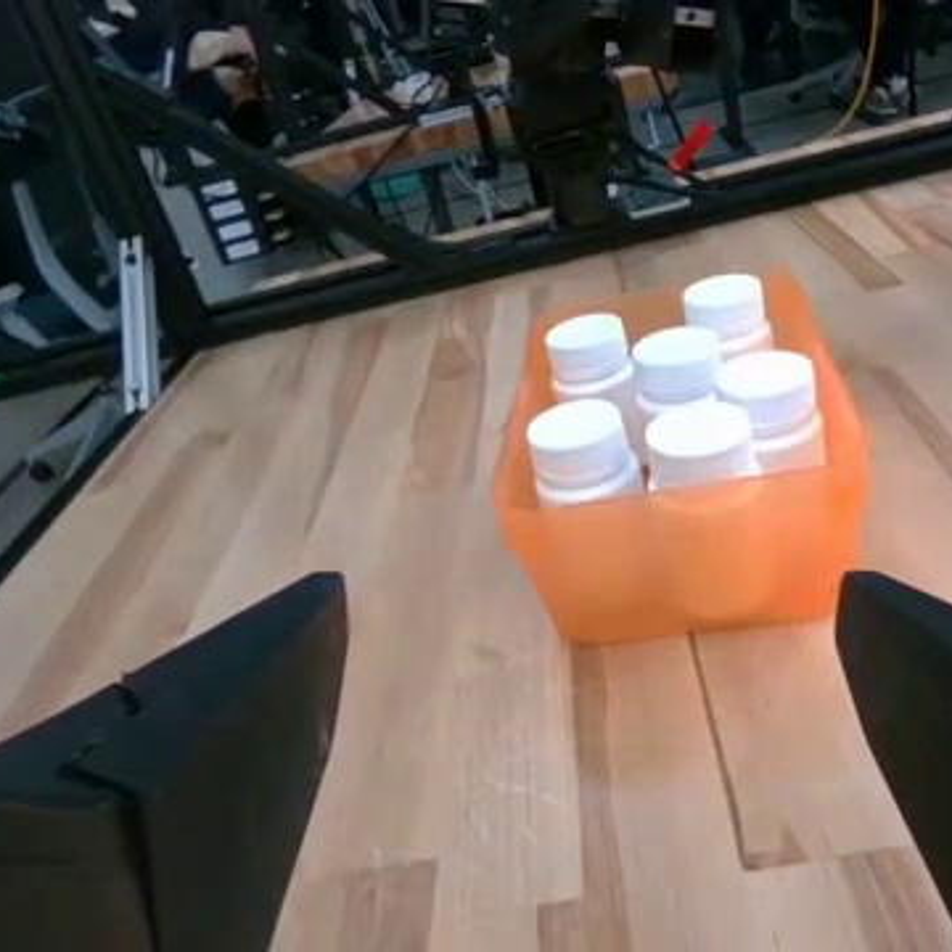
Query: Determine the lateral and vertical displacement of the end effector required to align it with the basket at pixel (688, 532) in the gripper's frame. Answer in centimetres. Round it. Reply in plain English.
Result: Go 4 cm right and 6 cm down.
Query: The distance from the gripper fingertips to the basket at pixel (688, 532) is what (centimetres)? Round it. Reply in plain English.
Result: Around 18 cm, I'd say.
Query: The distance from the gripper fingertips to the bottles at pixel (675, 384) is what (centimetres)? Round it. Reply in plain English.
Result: Around 21 cm, I'd say.
